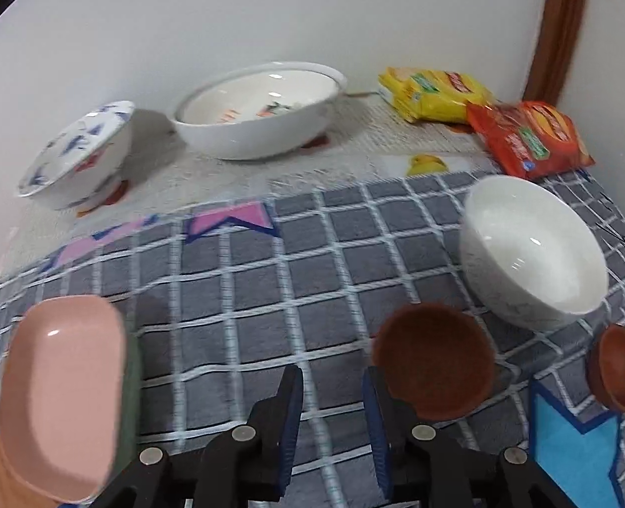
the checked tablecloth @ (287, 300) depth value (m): 0.21
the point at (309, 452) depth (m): 0.14
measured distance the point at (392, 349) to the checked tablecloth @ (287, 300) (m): 0.08
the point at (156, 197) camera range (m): 0.30
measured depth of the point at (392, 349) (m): 0.16
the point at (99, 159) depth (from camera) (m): 0.25
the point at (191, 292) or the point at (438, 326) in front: point at (438, 326)
